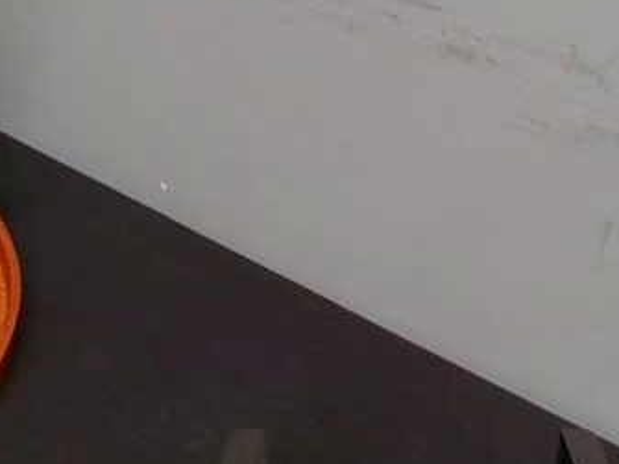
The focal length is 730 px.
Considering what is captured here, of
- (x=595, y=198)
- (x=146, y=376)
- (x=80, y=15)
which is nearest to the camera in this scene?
(x=146, y=376)

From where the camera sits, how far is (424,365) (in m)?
0.42

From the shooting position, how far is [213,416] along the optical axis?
33.5 centimetres

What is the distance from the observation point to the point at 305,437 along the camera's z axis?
1.118 feet

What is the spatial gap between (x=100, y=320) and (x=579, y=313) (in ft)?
0.84

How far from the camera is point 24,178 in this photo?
466 millimetres

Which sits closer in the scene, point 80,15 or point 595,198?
point 595,198

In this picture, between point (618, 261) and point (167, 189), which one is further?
point (167, 189)

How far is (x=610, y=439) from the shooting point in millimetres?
417

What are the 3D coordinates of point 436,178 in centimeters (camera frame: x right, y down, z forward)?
(7.3, -3.0, 40.8)

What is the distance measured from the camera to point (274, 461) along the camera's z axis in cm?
32.2

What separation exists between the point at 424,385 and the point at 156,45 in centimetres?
25.7

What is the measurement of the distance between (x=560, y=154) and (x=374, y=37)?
119 millimetres

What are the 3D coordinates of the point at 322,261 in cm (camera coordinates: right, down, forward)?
(0.9, 1.8, 45.4)

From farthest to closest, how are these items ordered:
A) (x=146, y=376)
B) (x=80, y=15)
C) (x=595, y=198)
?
(x=80, y=15) → (x=595, y=198) → (x=146, y=376)

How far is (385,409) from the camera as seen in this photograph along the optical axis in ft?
1.23

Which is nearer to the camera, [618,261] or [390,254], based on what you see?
[618,261]

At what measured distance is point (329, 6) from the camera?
401mm

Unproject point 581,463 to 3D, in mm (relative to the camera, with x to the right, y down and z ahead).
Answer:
(62, 53, 159)

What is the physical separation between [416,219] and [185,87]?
0.530 feet

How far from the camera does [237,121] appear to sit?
44.6cm

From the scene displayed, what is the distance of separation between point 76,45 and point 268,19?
0.442 feet

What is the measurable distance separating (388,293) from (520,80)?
0.491ft
